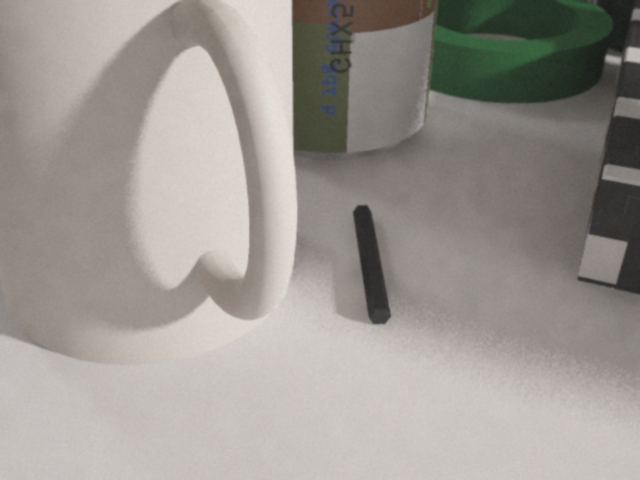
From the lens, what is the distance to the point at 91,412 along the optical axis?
197 millimetres

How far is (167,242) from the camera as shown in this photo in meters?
0.191

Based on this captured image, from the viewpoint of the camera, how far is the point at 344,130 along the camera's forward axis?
29.4 cm

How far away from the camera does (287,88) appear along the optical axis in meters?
0.204

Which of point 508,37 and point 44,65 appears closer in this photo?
point 44,65

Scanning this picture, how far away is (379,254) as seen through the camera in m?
0.249

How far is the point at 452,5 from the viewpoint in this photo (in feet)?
1.359

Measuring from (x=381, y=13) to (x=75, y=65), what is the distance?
137 millimetres

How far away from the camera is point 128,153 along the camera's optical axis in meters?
0.176

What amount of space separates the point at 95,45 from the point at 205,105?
28 millimetres

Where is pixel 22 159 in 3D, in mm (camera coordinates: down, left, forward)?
(-18, 68, 179)

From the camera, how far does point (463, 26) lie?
0.424 meters

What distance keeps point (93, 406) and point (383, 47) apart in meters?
0.159

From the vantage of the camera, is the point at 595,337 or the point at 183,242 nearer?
the point at 183,242

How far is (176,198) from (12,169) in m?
0.038

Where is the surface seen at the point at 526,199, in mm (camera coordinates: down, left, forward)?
(-15, -75, 284)

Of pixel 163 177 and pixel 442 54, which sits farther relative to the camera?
pixel 442 54
